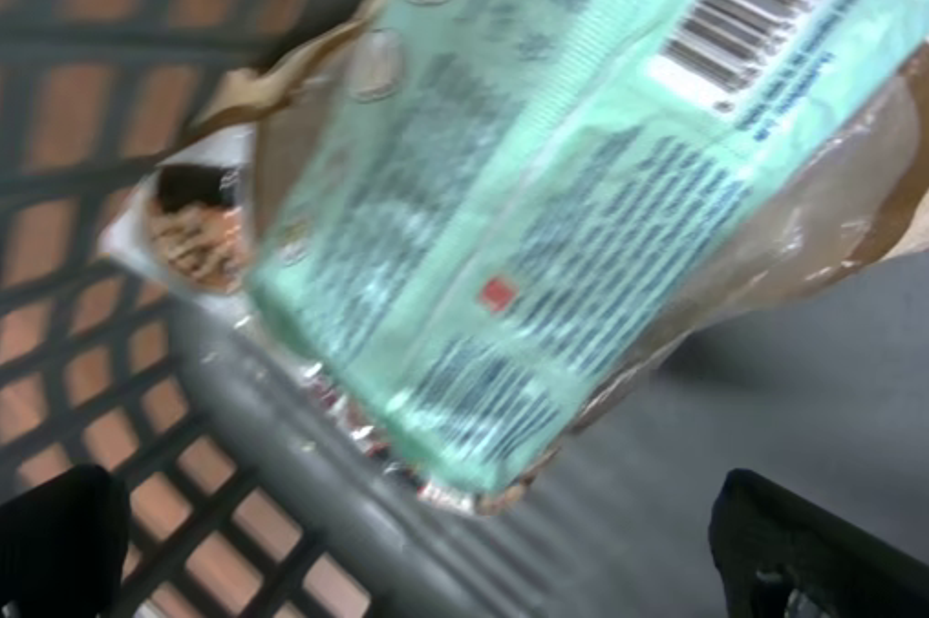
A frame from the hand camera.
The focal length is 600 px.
Operator: Which side edge of the image, left or right, would the barcode near 759,26 reach first if pushed sideways along the shortest route out?
Robot: right
Operator: To guard the mint-green packet near 551,198 against a sideways collision with the barcode near 759,26, on which side of the mint-green packet near 551,198 should a bumper go, left or right?
Robot: right
Operator: To find the basket near 0,234 in a copy of this photo flipped top-to-bottom, should you look on the left or right?
Robot: left
